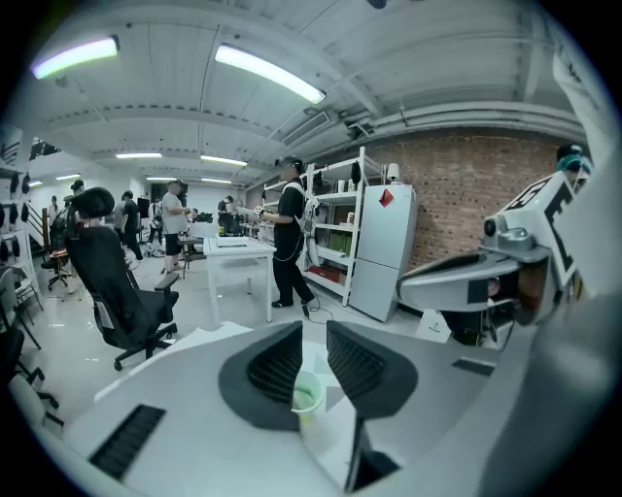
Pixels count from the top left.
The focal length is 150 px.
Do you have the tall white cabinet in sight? yes
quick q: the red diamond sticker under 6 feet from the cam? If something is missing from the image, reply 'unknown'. yes
